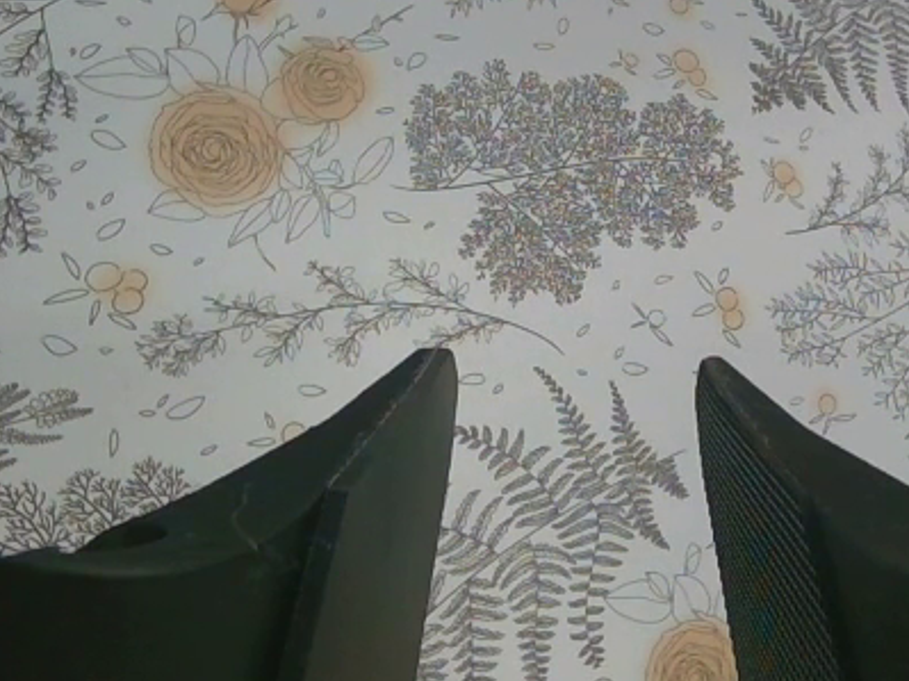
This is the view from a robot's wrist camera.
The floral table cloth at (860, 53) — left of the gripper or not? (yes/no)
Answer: no
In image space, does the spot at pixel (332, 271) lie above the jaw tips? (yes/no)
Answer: yes
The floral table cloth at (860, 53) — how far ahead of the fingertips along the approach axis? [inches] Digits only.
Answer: 9.5
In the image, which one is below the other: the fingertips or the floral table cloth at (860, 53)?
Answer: the fingertips
